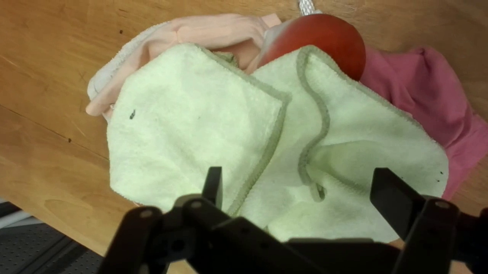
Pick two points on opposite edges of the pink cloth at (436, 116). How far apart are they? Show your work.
Real size: about 13.1 cm
Edge pixels: (391, 53), (472, 167)
Size in pixels = sqrt((472 - 391)^2 + (167 - 53)^2) = 140 px
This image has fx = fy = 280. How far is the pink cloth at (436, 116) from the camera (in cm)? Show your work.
Depth = focal length * real size / size in pixels = 280 * 13.1 / 140 = 26.2 cm
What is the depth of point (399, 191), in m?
0.13
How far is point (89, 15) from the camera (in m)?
0.35
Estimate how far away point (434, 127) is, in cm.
25.5
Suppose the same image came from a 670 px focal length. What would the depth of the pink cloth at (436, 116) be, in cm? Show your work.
Depth = focal length * real size / size in pixels = 670 * 13.1 / 140 = 62.7 cm
